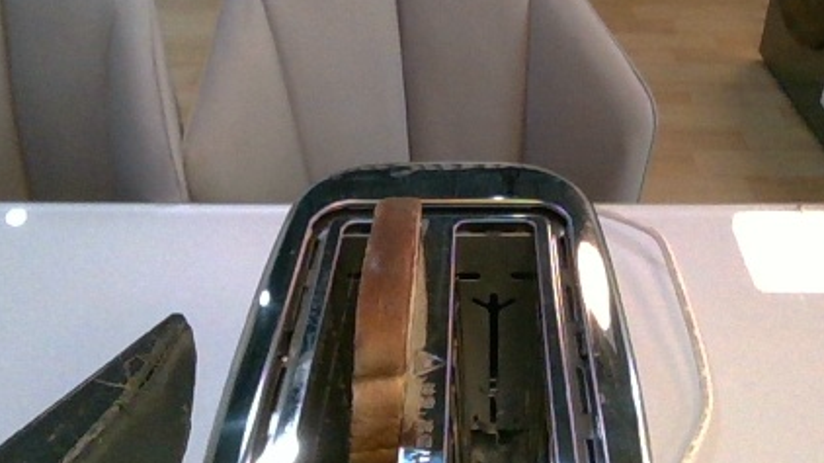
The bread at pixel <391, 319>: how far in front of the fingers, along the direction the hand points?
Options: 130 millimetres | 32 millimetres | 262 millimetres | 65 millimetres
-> 130 millimetres
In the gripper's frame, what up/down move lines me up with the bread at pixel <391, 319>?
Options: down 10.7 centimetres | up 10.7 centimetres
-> down 10.7 centimetres
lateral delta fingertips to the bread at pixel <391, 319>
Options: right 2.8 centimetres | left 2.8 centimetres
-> left 2.8 centimetres
